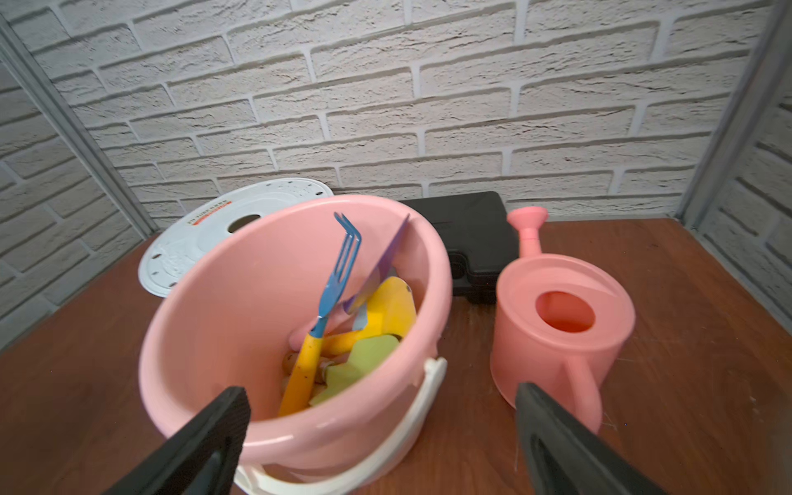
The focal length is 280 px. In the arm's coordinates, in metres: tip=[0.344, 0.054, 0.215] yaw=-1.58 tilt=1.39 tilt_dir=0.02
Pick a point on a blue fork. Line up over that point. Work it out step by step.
Blue fork: at (301, 380)
Going straight down, the gripper lands: below the picture
Gap right in the picture ≈ -0.103 m
Gap up in the picture ≈ 0.086 m
Picture right, in the arm's axes = (cos(yaw), sin(yaw)) = (cos(-1.58), sin(-1.58)) = (-0.009, -1.000)
Picture up, in the arm's axes = (-sin(yaw), cos(yaw)) = (1.000, -0.009)
Move = gap right · picture right + gap up · picture up = -0.103 · (-0.009, -1.000) + 0.086 · (1.000, -0.009) = (0.087, 0.102) m
Goal = tip + move = (0.344, 0.054) + (0.087, 0.102) = (0.431, 0.156) m
Distance to move = √(0.087² + 0.102²) = 0.134 m
Already lined up (within 0.02 m)? 0.134 ≥ 0.02, so no
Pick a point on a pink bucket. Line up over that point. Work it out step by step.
Pink bucket: at (215, 342)
Going straight down, the gripper lands: below the picture
Gap right in the picture ≈ -0.159 m
Gap up in the picture ≈ 0.094 m
Picture right, in the arm's axes = (cos(yaw), sin(yaw)) = (cos(-1.58), sin(-1.58)) = (-0.009, -1.000)
Picture up, in the arm's axes = (-sin(yaw), cos(yaw)) = (1.000, -0.009)
Move = gap right · picture right + gap up · picture up = -0.159 · (-0.009, -1.000) + 0.094 · (1.000, -0.009) = (0.095, 0.158) m
Goal = tip + move = (0.344, 0.054) + (0.095, 0.158) = (0.439, 0.212) m
Distance to move = √(0.095² + 0.158²) = 0.184 m
Already lined up (within 0.02 m)? 0.184 ≥ 0.02, so no
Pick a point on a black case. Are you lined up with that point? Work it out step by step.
Black case: at (477, 232)
Going straight down, the gripper lands: below the picture
Gap right in the picture ≈ 0.102 m
Gap up in the picture ≈ 0.275 m
Picture right, in the arm's axes = (cos(yaw), sin(yaw)) = (cos(-1.58), sin(-1.58)) = (-0.009, -1.000)
Picture up, in the arm's axes = (-sin(yaw), cos(yaw)) = (1.000, -0.009)
Move = gap right · picture right + gap up · picture up = 0.102 · (-0.009, -1.000) + 0.275 · (1.000, -0.009) = (0.274, -0.104) m
Goal = tip + move = (0.344, 0.054) + (0.274, -0.104) = (0.618, -0.050) m
Distance to move = √(0.274² + (-0.104)²) = 0.293 m
Lined up (within 0.02 m)? 0.293 ≥ 0.02, so no
